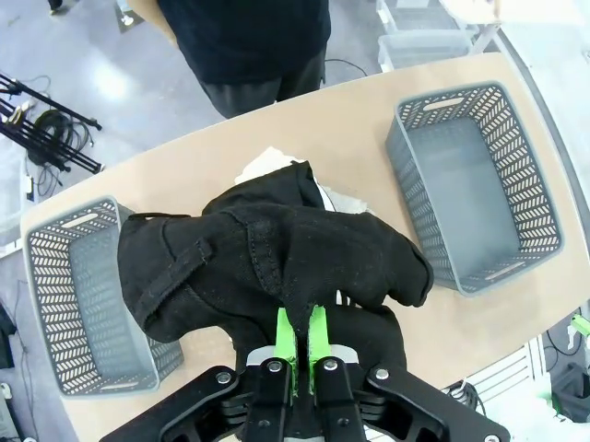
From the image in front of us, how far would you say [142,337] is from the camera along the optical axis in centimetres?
53.8

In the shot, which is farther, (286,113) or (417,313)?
(286,113)

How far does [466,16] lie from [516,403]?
0.95 m

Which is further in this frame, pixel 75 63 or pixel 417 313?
pixel 75 63

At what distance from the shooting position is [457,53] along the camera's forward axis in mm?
1559

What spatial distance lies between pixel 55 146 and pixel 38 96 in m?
0.33

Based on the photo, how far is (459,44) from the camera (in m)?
1.50

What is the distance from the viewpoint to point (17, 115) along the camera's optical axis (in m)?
0.89

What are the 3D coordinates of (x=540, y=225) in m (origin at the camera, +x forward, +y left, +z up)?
(0.458, -0.422, -0.005)

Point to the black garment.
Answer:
[267,263]

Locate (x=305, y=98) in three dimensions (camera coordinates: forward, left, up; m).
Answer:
(0.594, -0.023, 0.232)

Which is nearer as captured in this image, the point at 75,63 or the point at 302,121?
the point at 302,121

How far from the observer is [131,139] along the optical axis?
61.84 inches

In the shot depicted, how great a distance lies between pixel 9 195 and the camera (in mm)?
1460

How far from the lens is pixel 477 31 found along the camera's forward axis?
1.53 m

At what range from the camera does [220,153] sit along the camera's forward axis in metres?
0.59

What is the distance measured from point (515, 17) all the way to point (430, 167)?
568mm

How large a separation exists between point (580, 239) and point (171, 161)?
863 mm
